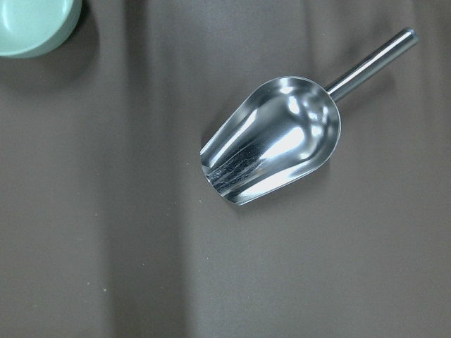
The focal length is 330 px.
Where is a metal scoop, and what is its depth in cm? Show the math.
Pixel: (280, 135)
Opposite edges: (282, 77), (339, 135)
Size in pixels = √((339 − 282)² + (135 − 77)²) = 81 px
True size ≈ 7.8 cm
Distance = focal length × true size / size in pixels = 330 × 7.8 / 81 = 31.8 cm
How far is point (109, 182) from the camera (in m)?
0.357
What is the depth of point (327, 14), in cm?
35.2
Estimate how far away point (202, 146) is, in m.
0.355
